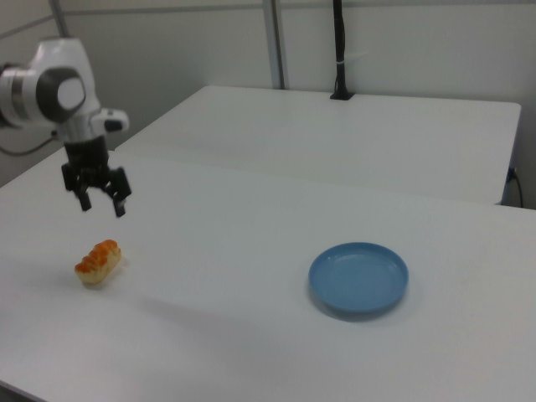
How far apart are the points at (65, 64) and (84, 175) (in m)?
0.229
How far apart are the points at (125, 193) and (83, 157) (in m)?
0.103
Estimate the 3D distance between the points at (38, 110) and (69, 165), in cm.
23.2
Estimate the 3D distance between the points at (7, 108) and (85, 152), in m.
0.167
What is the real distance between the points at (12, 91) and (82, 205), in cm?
31.0
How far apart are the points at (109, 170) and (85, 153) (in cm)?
5.6
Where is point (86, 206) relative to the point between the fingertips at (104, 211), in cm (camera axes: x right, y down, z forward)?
-4.1, -1.0, 1.3
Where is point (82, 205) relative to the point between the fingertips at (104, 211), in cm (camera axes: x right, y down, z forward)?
-4.7, -1.2, 0.4
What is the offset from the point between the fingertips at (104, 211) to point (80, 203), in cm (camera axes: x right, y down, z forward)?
-5.0, -1.7, 0.3
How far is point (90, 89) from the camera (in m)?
0.918
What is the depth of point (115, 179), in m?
0.972
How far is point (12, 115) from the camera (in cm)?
82.5
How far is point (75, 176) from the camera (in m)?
1.048
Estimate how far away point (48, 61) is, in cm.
83.7
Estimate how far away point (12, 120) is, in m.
0.833
